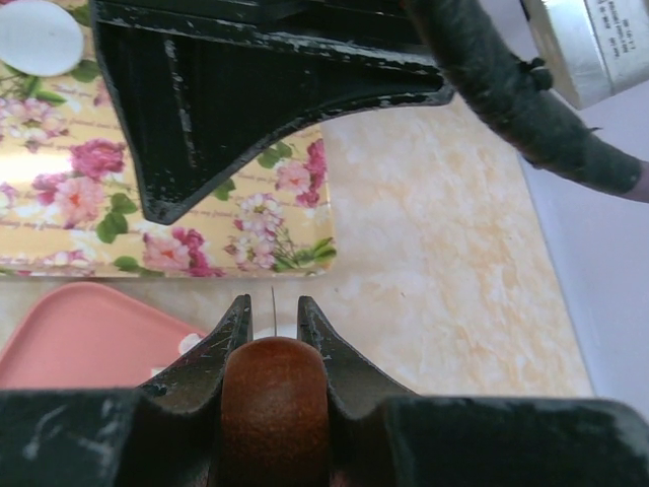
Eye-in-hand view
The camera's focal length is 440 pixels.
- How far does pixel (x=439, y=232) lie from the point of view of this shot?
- about 45.3cm
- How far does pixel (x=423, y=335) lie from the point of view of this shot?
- about 40.3cm
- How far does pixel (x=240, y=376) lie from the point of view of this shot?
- about 8.2cm
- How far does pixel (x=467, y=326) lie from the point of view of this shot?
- about 43.4cm
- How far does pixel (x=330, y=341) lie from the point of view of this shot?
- about 11.1cm
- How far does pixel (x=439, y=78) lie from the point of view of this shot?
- about 10.9cm
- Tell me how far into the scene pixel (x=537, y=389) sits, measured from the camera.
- about 45.8cm
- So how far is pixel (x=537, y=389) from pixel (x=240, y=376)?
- about 45.8cm
